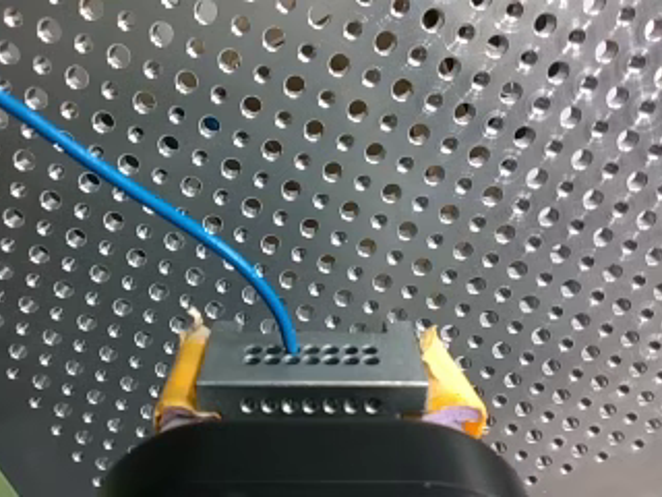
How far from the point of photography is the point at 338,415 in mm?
109

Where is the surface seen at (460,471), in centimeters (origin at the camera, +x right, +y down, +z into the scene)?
(1.6, 2.8, 7.9)

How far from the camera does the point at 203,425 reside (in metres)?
0.083

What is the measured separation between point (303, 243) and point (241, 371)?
7.10 inches

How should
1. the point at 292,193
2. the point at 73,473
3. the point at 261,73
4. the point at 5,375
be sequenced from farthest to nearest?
1. the point at 73,473
2. the point at 5,375
3. the point at 292,193
4. the point at 261,73

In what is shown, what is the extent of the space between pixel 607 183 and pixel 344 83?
0.125m

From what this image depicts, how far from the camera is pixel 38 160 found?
267 millimetres

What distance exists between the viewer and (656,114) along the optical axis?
27.4cm

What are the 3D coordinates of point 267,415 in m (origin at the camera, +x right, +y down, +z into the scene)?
(-0.011, 0.029, 0.109)

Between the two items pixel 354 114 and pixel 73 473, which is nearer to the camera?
pixel 354 114

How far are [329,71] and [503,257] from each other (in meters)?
0.118

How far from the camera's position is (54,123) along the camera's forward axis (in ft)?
0.856

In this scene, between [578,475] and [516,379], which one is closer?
[516,379]

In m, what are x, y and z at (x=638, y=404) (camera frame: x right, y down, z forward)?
(0.161, 0.082, 0.336)

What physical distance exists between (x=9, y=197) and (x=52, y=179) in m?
0.022

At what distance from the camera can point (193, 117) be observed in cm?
26.3

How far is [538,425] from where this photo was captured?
0.339 m

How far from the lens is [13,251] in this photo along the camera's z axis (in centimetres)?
28.3

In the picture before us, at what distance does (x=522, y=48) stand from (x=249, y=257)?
0.481 ft

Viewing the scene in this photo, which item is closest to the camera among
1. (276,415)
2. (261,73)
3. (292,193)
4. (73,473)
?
(276,415)

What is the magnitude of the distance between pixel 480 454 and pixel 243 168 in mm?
209

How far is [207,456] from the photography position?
0.078 m

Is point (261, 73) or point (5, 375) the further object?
point (5, 375)
